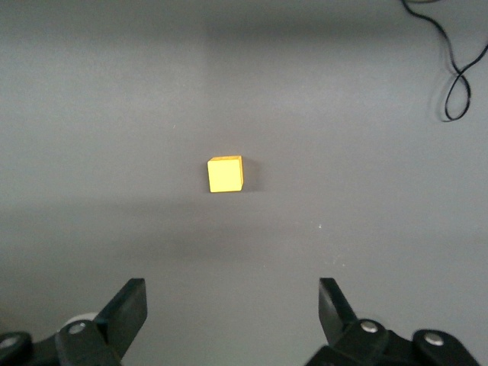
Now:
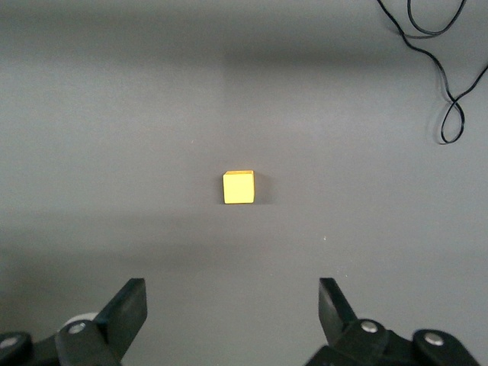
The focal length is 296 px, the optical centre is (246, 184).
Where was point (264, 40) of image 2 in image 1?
[249, 11]
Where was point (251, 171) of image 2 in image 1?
[238, 157]
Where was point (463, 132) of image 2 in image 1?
[469, 107]
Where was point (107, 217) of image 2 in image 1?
[87, 210]
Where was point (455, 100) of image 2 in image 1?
[461, 72]
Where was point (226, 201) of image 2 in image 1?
[212, 190]
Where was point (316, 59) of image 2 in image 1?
[306, 30]
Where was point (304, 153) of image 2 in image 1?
[296, 135]
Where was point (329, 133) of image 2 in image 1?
[322, 113]
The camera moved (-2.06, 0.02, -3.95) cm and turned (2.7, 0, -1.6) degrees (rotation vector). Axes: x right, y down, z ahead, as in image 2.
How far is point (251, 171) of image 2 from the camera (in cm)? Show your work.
Same point in image 1: (238, 157)
Lens distortion: small
With the camera's turn undone = (238, 157) rotated by (-2.7, 0, 1.6) degrees = (239, 171)
Shift in x = 239 - 251 = -12 px
Pixels from centre = 239 - 246 = -7 px
Depth = (focal length × move right - pixels from centre × move ahead) / shift = (296 × (-2.06) - (-7) × (-3.95)) / (-12) = (-609.76 - 27.65) / (-12) = -637.41 / (-12) = 53.1 cm
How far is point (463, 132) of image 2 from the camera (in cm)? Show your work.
Same point in image 1: (469, 107)
Lens distortion: small
With the camera's turn undone = (469, 107) rotated by (-2.7, 0, 1.6) degrees = (468, 128)
Shift in x = 468 - 463 = 5 px, too small to triangulate
Depth by eye ≈ 52.0 cm
